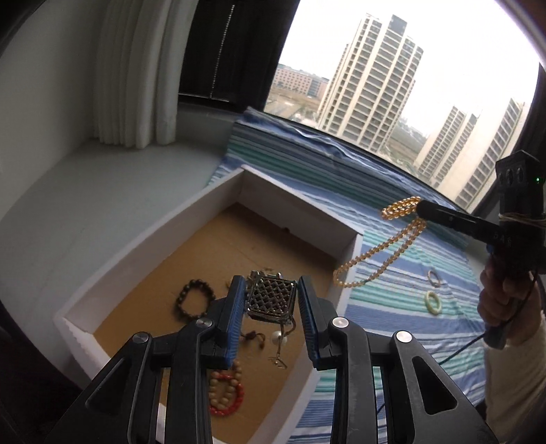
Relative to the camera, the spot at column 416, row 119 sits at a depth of 65.5 cm.
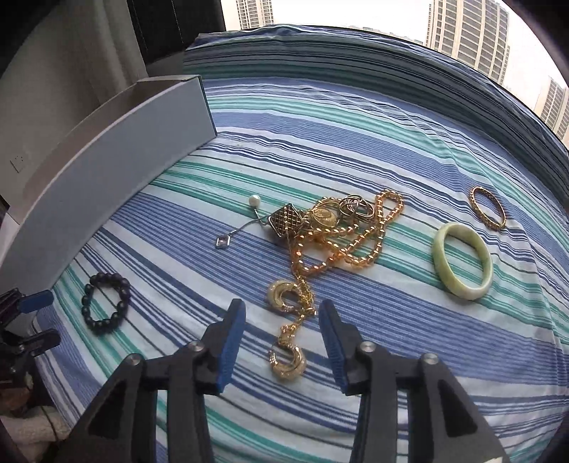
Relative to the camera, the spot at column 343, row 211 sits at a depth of 18.1 cm.
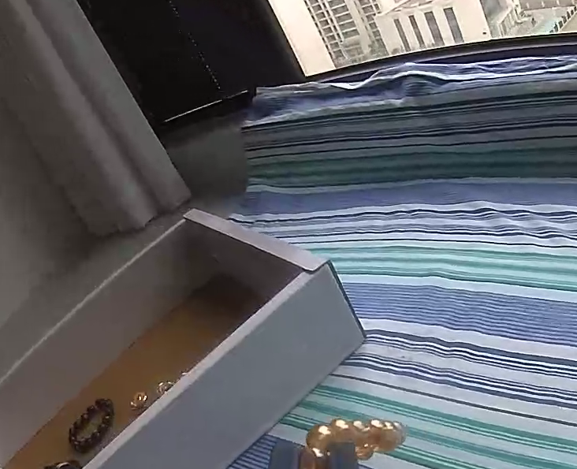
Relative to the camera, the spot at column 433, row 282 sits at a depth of 47.9 cm.
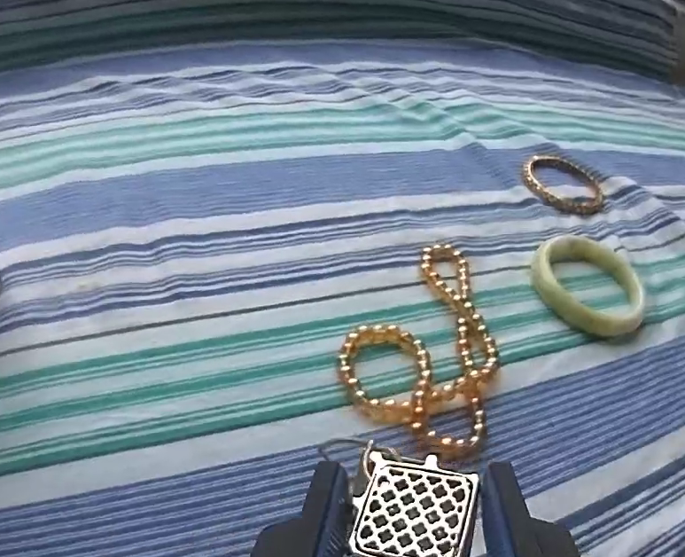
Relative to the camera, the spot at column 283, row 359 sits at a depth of 24.5 cm.
